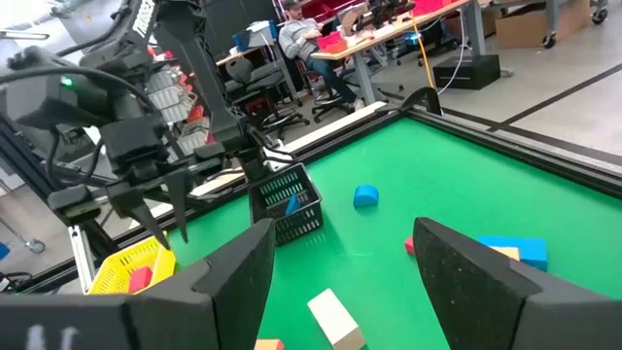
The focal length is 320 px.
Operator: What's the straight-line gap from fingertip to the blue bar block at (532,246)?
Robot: I estimate 279 millimetres.
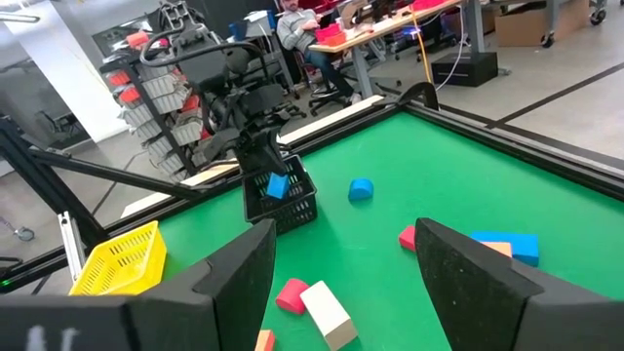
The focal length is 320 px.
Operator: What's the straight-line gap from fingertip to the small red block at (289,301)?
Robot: I estimate 263 millimetres.
